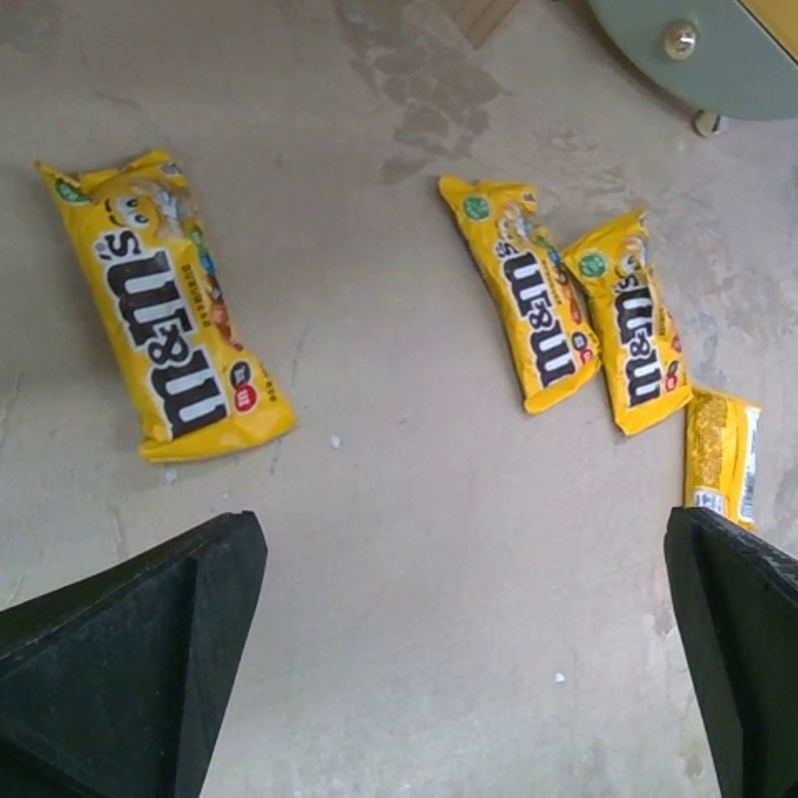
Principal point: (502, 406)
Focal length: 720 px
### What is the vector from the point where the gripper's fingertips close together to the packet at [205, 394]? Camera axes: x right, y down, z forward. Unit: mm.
(-107, -29, 127)

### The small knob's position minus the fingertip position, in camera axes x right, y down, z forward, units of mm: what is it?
(121, -254, 293)

